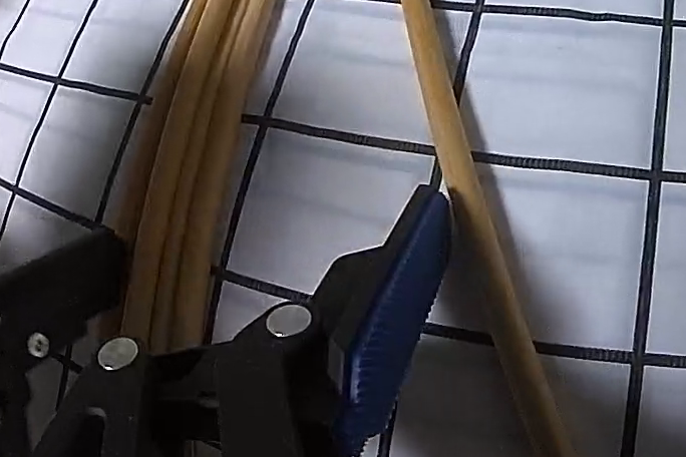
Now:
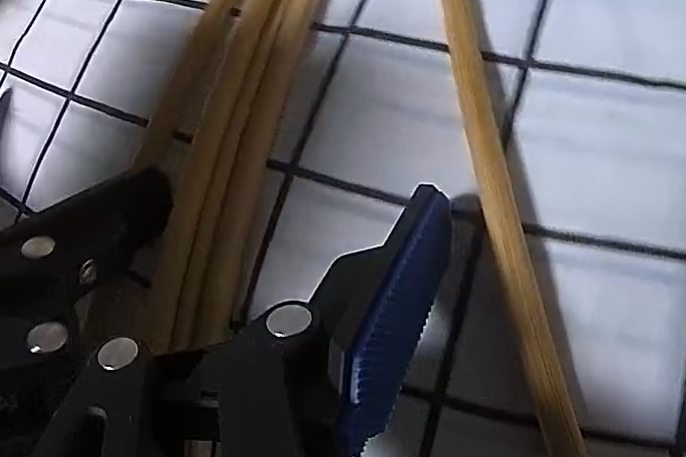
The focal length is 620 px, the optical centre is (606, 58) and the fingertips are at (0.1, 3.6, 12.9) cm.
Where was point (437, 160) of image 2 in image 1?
[394, 102]
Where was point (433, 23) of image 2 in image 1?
out of view
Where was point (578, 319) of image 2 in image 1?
[530, 239]
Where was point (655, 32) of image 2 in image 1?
out of view
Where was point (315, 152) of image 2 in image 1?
[286, 104]
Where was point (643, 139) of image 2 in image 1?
[589, 68]
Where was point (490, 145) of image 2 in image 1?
[443, 82]
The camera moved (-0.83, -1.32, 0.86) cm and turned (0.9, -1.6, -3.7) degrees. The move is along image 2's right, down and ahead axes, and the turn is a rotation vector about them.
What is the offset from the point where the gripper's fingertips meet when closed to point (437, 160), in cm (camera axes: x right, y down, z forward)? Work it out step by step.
In image 1: (394, 102)
Lens distortion: small
Without the rotation = (394, 102) rotated by (-0.9, 1.6, 3.7) degrees = (410, 98)
Disparity in y = 98 - 160 = -62 px
Pixels from centre = 98 - 58 = 40 px
Depth = (focal length × move down - pixels from centre × move ahead) / disparity = (620 × (-1.32) - 40 × 0.86) / (-62) = (-818.4 - 34.4) / (-62) = -852.8 / (-62) = 13.8 cm
Right of the camera ≈ -3.9 cm
Down from the camera ≈ 2.4 cm
Offset = (right, down, depth) - fingertips = (-3.9, 2.4, 13.8) - (0.1, 3.6, 12.9) = (-4.0, -1.2, 0.9) cm
Between the fingers? maybe
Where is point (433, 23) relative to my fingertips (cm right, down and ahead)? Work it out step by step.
In image 1: out of view, so can't triangulate
Depth ≈ 14.9 cm
Right of the camera ≈ -4.3 cm
Down from the camera ≈ -0.9 cm
Offset = (right, down, depth) - fingertips = (-4.3, -0.9, 14.9) - (0.1, 3.6, 12.9) = (-4.4, -4.5, 2.0) cm
Between the fingers? no
